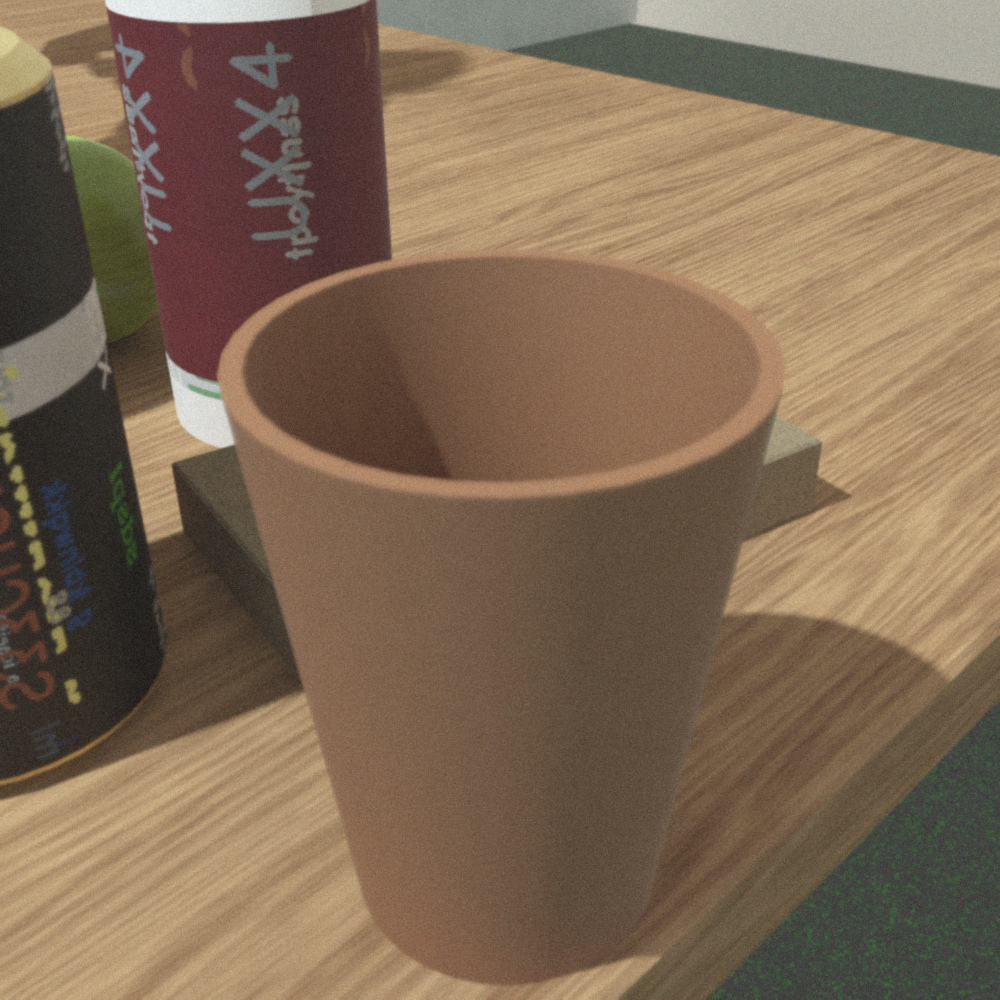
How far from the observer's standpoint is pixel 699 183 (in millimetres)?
511

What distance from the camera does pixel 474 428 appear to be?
0.632 feet

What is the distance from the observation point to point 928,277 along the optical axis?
0.42 metres

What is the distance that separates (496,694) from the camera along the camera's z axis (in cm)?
14.2

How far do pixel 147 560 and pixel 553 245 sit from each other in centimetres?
25.9

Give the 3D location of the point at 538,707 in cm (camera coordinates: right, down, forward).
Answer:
(0.5, 2.5, 14.4)

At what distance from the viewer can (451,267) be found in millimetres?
181

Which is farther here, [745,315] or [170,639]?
[170,639]

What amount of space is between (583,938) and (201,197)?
0.628 feet

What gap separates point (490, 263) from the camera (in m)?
0.18

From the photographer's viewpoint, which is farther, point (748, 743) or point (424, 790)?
point (748, 743)

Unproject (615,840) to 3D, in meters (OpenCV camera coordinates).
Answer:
(0.016, 0.047, 0.167)

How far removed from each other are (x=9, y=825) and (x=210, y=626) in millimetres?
61

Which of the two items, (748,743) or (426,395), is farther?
(748,743)

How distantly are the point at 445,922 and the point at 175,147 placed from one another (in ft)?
0.62

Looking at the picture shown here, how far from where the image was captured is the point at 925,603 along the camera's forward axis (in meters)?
0.26

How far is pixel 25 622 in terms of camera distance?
0.20m
